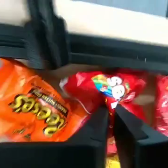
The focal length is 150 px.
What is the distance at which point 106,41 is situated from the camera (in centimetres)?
10.6

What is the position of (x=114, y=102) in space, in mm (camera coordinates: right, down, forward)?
(21, 13, 103)

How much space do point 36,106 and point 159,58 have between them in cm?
9.9

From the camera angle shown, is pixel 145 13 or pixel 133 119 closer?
pixel 133 119

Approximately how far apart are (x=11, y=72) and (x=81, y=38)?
50 mm

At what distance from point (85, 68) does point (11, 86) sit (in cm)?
5.4

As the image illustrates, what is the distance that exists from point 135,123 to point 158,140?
0.64 inches

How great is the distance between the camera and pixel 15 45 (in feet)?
0.334

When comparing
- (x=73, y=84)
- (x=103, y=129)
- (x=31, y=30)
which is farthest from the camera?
(x=73, y=84)

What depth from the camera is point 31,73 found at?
0.103 m

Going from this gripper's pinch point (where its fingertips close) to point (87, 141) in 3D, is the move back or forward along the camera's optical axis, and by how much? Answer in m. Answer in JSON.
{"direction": "back", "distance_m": 0.050}

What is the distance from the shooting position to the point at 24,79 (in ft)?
0.328

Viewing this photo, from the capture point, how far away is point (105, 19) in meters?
0.123

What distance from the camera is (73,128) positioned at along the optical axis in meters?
0.113

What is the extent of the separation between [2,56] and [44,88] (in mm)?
33

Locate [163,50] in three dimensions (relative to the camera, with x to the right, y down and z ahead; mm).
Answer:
(64, -27, 116)

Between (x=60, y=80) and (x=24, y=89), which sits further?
(x=60, y=80)

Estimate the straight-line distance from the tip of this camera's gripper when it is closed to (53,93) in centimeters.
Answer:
4.3

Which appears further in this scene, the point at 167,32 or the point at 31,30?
the point at 167,32

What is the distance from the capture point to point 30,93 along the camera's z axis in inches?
3.98

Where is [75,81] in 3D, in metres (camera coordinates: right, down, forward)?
(-0.006, -0.002, 0.108)

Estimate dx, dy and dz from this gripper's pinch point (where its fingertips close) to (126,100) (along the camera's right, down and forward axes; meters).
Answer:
(0.013, -0.006, 0.007)

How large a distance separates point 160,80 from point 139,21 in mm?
54

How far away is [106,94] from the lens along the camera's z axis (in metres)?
0.103

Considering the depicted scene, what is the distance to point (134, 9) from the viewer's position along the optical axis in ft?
0.408

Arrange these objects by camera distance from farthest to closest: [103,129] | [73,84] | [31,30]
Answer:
[73,84] → [31,30] → [103,129]

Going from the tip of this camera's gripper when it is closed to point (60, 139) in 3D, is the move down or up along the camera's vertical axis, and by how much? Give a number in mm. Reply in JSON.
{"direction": "down", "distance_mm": 22}
